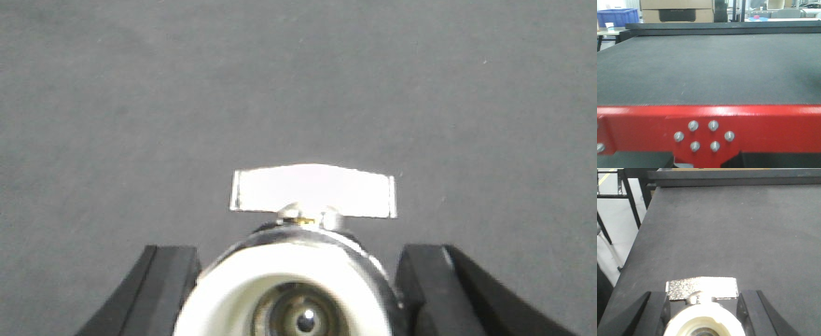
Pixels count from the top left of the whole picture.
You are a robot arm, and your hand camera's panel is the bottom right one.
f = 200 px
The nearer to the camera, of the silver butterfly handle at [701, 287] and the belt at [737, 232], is the silver butterfly handle.
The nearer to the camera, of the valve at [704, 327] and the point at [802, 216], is the valve at [704, 327].
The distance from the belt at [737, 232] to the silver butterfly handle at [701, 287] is 56.5 centimeters.
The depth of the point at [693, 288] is 13.6 centimeters.
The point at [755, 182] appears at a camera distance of 94.9 centimeters.
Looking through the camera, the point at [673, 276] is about 53.6 centimeters away.
